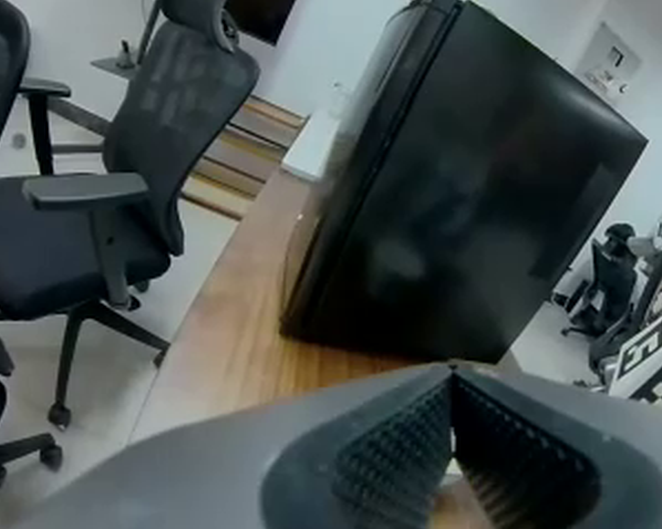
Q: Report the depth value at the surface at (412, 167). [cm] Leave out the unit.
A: 35.1
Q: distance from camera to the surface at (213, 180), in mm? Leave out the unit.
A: 2137
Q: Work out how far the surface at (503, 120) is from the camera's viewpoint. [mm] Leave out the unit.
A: 314
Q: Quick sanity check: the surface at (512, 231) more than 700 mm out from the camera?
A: No
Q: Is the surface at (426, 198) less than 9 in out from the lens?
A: No
